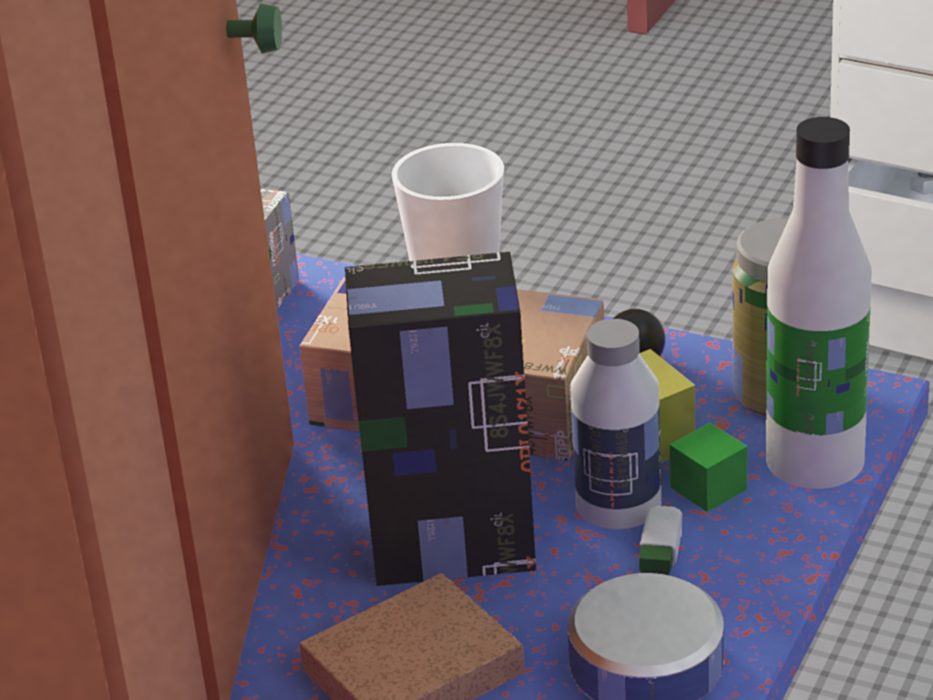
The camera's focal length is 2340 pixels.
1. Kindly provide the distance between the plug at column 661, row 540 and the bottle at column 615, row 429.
Looks like 0.07 metres.
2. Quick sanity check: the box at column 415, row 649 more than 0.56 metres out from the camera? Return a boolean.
true
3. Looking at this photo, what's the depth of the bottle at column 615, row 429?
The bottle at column 615, row 429 sits about 1.36 metres away.
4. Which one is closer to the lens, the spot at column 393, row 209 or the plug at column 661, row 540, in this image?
The plug at column 661, row 540.
